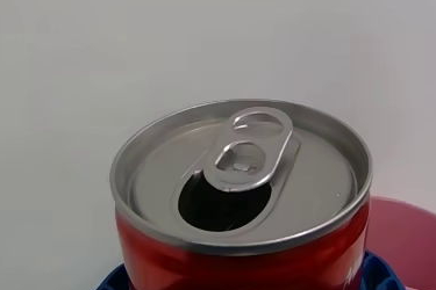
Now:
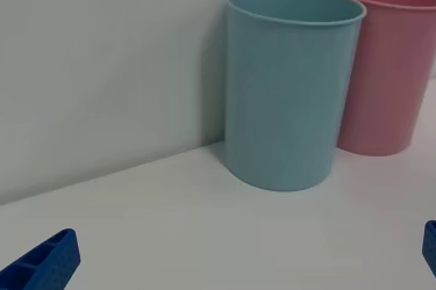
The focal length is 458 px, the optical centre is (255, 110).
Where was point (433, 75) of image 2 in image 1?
out of view
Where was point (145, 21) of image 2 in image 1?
out of view
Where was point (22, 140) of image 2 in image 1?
out of view
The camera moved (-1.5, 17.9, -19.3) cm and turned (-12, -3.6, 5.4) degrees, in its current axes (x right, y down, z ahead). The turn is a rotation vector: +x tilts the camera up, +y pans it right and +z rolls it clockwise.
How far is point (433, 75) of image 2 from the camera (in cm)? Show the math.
In image 1: out of view, so can't triangulate
Depth by eye: about 93.1 cm
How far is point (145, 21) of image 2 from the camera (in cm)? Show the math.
In image 1: out of view, so can't triangulate
Depth by eye: about 53.0 cm
